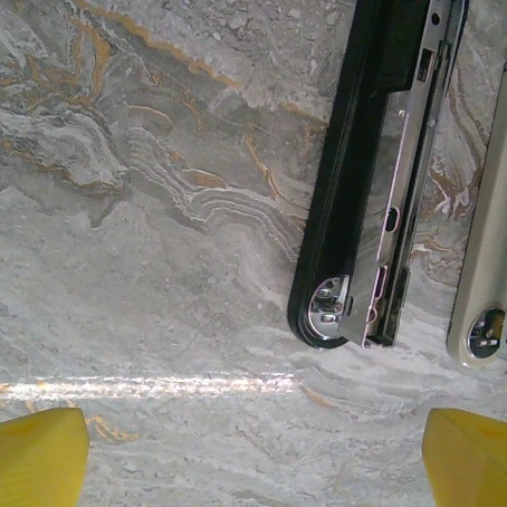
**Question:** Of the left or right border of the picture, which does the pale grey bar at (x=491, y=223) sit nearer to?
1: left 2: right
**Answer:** 2

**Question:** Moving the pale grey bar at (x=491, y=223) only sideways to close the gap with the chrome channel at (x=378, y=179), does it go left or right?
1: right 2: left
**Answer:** 2

